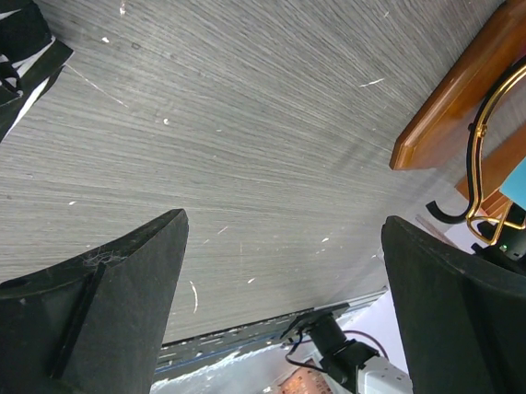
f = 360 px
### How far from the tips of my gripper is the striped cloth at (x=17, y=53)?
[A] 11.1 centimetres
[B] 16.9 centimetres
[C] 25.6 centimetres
A

